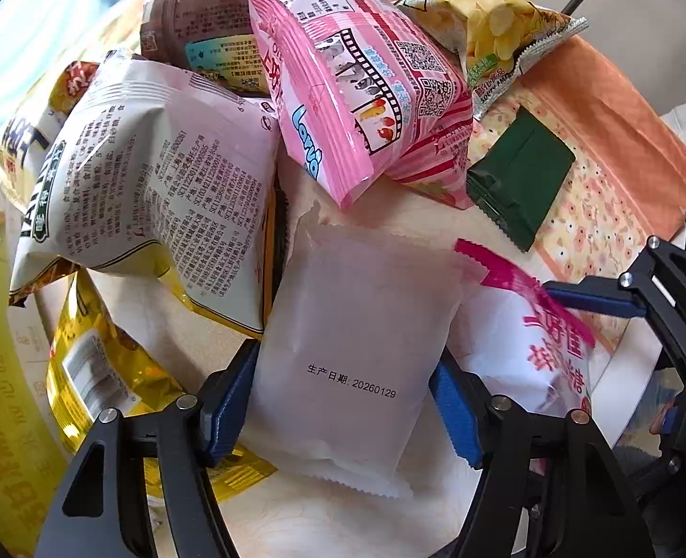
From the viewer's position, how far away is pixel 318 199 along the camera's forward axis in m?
0.124

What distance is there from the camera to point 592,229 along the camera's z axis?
12.9 cm

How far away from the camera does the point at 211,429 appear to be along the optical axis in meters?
0.064

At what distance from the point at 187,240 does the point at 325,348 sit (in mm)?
56

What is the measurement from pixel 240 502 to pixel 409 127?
17.2cm

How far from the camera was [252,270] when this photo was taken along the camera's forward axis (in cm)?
9.9

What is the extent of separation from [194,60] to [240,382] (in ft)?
0.470

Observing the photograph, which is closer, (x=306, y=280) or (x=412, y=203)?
(x=306, y=280)

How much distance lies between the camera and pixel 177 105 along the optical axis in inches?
2.55

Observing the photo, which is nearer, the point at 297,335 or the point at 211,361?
the point at 297,335

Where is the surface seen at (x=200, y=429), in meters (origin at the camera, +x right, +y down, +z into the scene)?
(-0.039, 0.041, 0.065)

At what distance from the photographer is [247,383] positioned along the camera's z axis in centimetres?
9.0

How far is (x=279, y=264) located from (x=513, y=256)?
0.108 meters

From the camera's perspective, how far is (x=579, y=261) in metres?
0.125

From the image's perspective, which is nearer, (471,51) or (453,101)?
(453,101)

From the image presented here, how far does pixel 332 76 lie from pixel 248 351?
0.092 metres

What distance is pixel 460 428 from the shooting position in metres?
0.073

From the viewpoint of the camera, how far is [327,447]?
0.088 m

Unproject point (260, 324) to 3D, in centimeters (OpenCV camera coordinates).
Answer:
(-3.1, 1.7, 10.4)

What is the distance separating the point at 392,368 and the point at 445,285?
0.107 ft

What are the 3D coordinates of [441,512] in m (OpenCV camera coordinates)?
(0.049, 0.118, 0.106)
